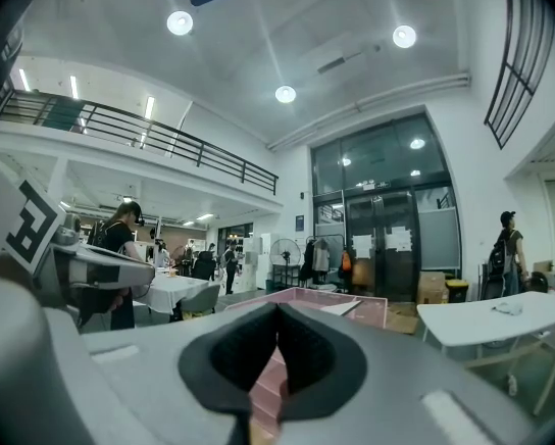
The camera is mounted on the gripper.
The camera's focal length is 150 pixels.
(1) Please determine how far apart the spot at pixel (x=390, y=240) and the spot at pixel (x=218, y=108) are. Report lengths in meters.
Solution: Around 5.47 m.
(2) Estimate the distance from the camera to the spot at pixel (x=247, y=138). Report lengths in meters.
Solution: It's about 4.38 m away.
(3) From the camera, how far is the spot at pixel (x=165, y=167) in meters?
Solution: The depth is 2.53 m.
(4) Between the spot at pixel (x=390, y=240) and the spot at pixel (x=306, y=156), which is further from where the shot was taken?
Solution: It's the spot at pixel (x=306, y=156).
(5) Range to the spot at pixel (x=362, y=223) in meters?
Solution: I'd estimate 3.37 m.
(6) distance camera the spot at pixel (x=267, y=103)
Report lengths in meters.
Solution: Approximately 3.57 m.
